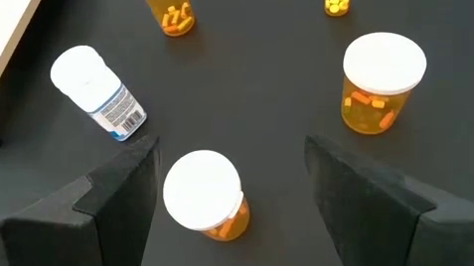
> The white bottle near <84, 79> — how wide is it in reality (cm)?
approximately 3.7 centimeters
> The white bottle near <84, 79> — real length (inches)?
approximately 3.5 inches
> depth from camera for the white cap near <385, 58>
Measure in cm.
approximately 19.8 centimeters
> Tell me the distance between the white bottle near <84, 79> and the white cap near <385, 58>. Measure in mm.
approximately 204 millimeters
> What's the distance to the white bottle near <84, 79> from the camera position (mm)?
approximately 237 millimeters
